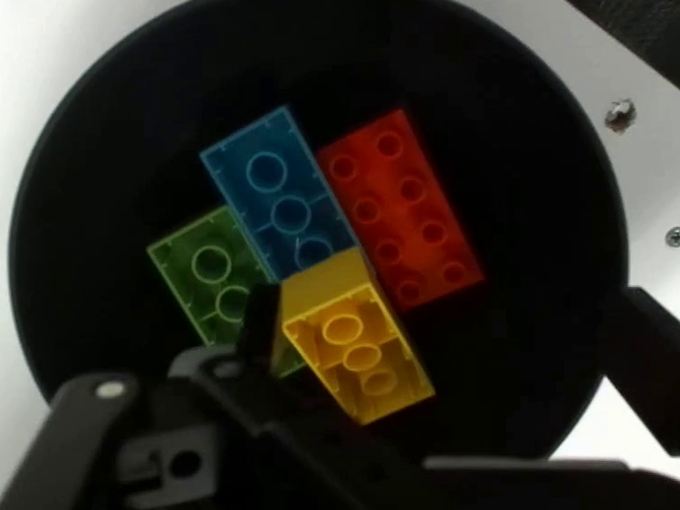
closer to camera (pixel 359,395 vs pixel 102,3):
pixel 359,395
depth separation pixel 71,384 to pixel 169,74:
7.4 centimetres
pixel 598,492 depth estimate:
9.0 centimetres
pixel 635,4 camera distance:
96.7 centimetres
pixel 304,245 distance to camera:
20.4 centimetres
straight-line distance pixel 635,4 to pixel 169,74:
96.1 centimetres
